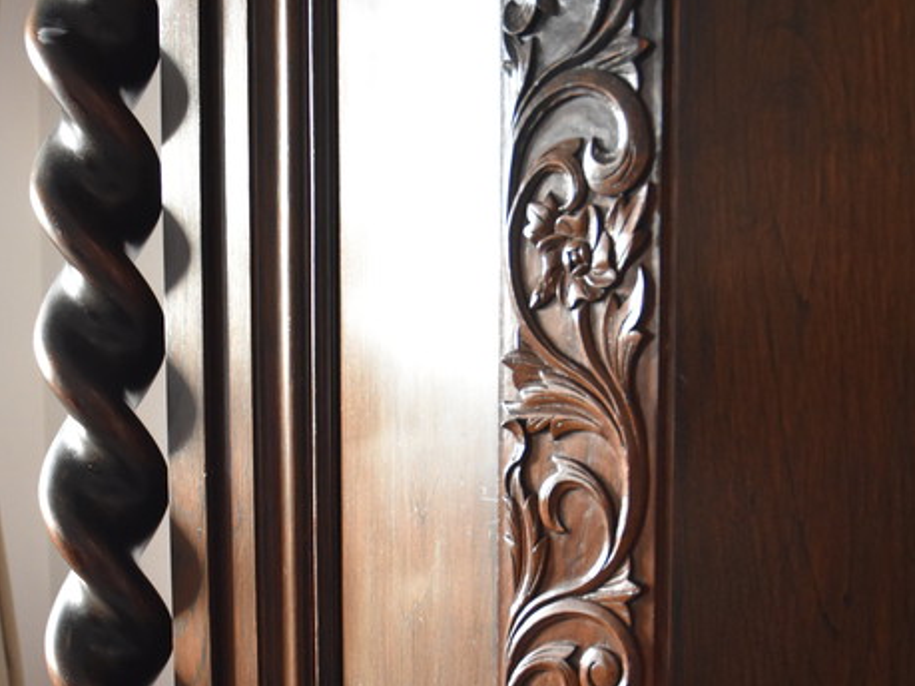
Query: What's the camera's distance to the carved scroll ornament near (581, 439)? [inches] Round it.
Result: 27
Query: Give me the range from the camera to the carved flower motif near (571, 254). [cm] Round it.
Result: 68
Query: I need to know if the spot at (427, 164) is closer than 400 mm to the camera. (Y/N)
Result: N
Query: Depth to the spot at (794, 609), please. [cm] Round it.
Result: 65
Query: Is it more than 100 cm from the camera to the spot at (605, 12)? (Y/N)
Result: N
